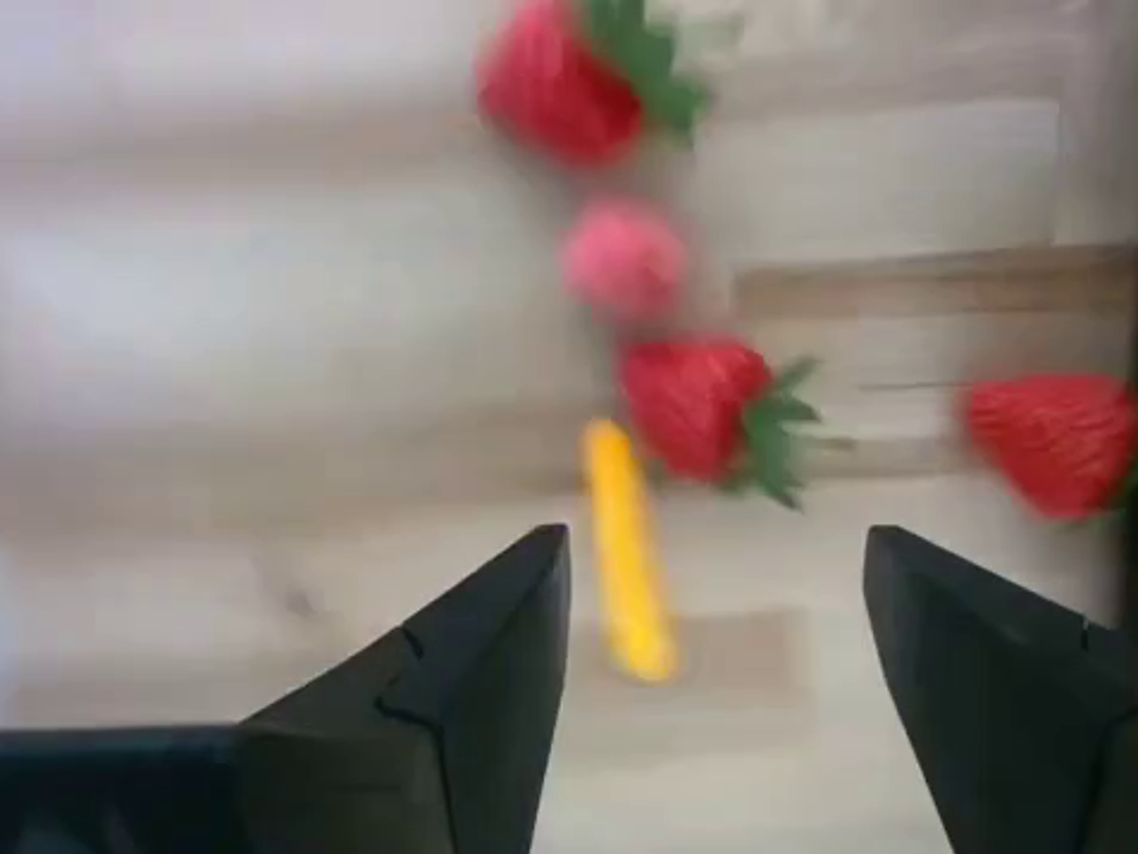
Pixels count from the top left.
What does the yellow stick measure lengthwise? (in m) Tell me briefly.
About 0.067 metres.
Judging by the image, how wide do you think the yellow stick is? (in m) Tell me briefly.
About 0.015 metres.
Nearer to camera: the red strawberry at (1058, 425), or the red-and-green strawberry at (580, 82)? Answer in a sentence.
The red-and-green strawberry is nearer.
